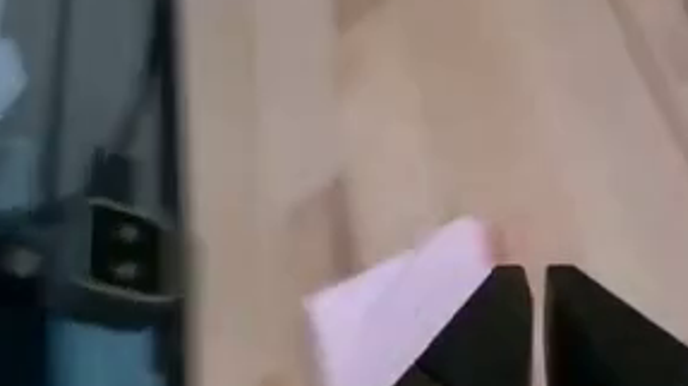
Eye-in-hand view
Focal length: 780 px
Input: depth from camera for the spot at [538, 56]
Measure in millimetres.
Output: 277 millimetres.
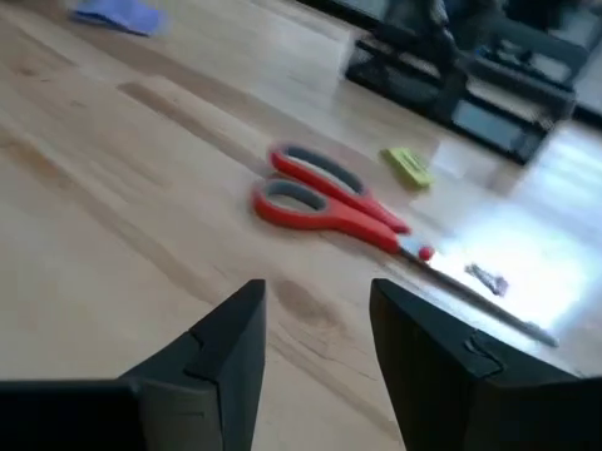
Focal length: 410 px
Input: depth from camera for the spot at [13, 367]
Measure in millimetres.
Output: 141 millimetres.
